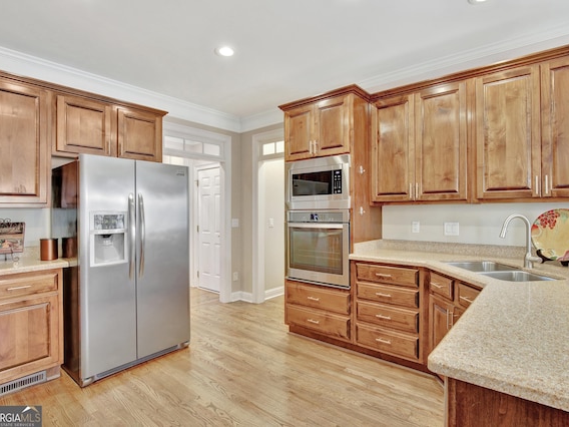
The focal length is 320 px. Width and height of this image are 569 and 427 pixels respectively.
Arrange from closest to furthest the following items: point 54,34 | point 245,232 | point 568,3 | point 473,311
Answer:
point 473,311 < point 568,3 < point 54,34 < point 245,232

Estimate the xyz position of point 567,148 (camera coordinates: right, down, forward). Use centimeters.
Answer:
(195, -45, 212)

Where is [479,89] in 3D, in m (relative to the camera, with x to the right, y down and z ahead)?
(1.56, -0.99, 2.48)

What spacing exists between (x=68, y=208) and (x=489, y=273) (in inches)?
128

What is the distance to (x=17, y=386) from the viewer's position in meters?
2.43

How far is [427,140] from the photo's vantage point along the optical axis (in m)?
2.76

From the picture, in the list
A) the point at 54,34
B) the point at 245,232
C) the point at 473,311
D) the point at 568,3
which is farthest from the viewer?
the point at 245,232

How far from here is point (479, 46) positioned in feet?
8.78

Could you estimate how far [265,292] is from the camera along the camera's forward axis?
4.79m

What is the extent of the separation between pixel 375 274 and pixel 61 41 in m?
3.24

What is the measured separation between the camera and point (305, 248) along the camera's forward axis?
3.22 metres

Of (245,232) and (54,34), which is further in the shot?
(245,232)

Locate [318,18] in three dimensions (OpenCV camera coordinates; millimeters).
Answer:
(249, -1432, 2341)

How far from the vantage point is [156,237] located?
287 centimetres

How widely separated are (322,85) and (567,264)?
277cm

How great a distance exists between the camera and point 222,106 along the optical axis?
4.25 meters

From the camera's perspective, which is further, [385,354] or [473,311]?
[385,354]

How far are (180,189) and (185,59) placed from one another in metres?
1.20

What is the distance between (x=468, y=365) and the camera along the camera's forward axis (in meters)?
0.74

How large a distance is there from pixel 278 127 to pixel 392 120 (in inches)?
69.1

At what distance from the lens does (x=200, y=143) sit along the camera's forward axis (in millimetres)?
4471

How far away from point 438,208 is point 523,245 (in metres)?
0.74
